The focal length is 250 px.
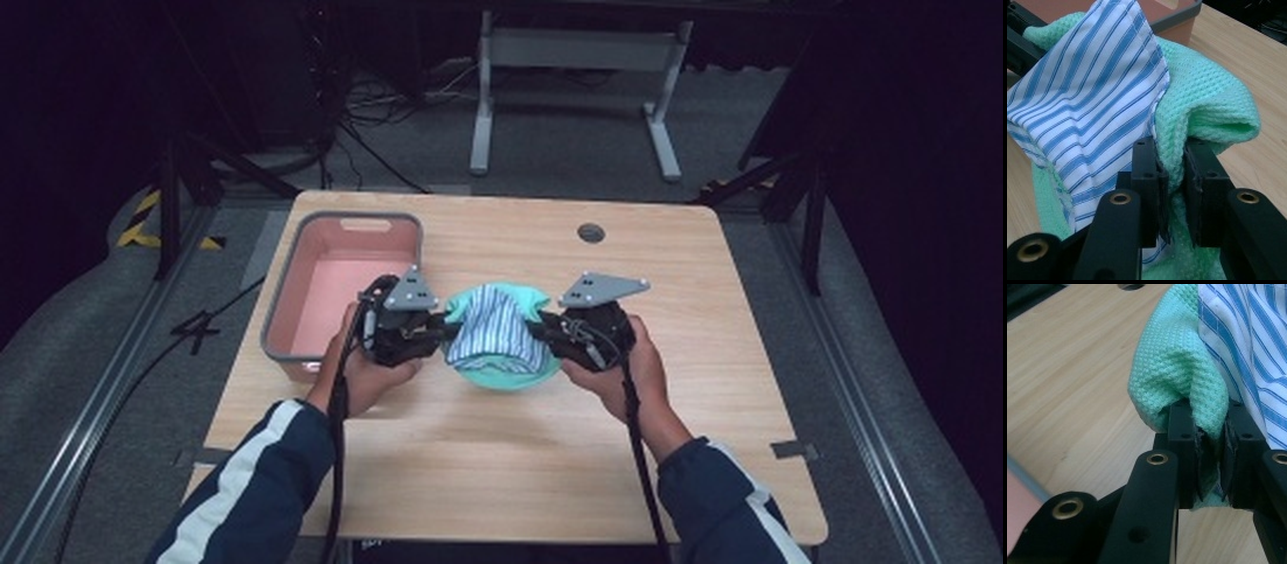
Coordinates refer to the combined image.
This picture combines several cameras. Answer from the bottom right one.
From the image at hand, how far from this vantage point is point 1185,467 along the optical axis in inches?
3.07

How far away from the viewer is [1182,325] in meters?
0.092

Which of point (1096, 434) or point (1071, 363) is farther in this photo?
point (1071, 363)

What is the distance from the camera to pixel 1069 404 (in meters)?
0.303

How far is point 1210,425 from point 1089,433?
20.7 cm

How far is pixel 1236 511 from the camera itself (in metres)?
0.204

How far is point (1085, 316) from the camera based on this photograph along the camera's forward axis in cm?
39.1

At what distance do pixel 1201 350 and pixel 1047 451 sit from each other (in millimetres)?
229

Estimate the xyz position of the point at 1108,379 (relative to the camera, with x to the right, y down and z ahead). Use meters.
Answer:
(-0.045, -0.054, 0.313)

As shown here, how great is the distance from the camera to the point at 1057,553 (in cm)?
5.2

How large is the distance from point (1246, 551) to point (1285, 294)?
0.588 feet

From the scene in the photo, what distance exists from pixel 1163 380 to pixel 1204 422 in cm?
2.1

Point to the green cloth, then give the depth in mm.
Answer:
(1185, 383), 91 mm

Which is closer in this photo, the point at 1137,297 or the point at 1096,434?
the point at 1096,434

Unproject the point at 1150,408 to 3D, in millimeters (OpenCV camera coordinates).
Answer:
(1, -6, 96)

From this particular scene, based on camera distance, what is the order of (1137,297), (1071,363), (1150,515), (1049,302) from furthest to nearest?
(1049,302)
(1137,297)
(1071,363)
(1150,515)

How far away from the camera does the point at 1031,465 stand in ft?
0.882

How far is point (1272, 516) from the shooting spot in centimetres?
6.7
